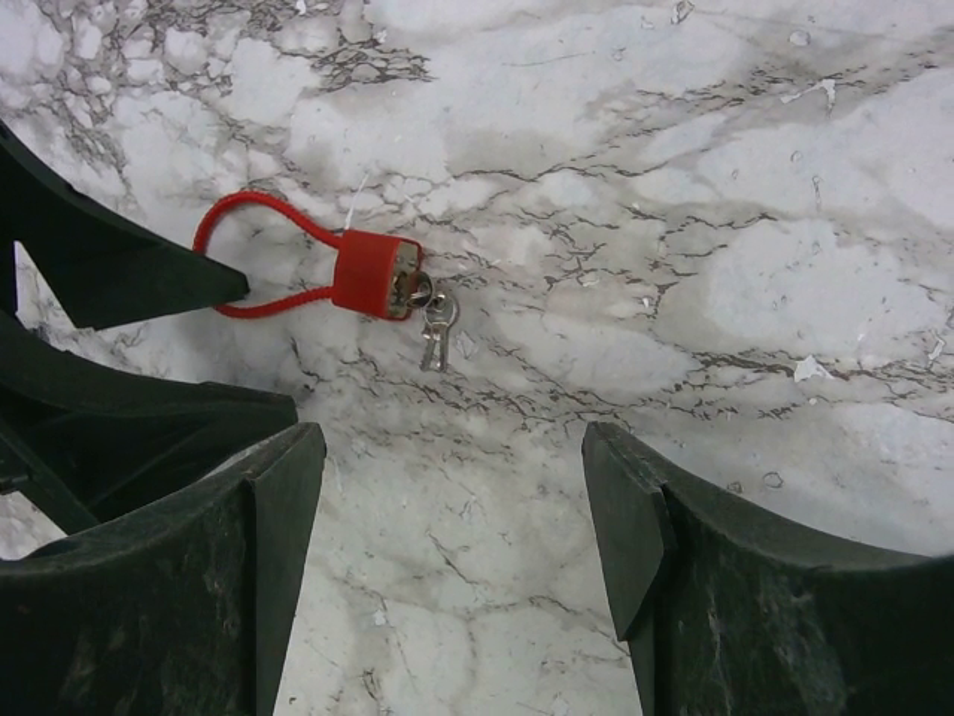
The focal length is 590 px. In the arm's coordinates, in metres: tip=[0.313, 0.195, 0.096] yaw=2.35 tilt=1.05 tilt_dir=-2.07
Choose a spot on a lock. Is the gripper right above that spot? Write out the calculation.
Lock: pixel (379, 264)
Spot straight below the gripper: (553, 428)
Gap right in the image ≈ -0.064 m
Gap up in the image ≈ 0.065 m
Image right, in the arm's axes = (cos(yaw), sin(yaw)) = (cos(2.35), sin(2.35)) = (-0.703, 0.711)
Image up, in the arm's axes = (-sin(yaw), cos(yaw)) = (-0.711, -0.703)
Move = gap right · image right + gap up · image up = -0.064 · (-0.703, 0.711) + 0.065 · (-0.711, -0.703) = (-0.001, -0.091) m
Goal = tip + move = (0.313, 0.195) + (-0.001, -0.091) = (0.312, 0.104) m
Distance to move = √((-0.001)² + (-0.091)²) = 0.091 m
Lined up (within 0.02 m)? 0.091 ≥ 0.02, so no
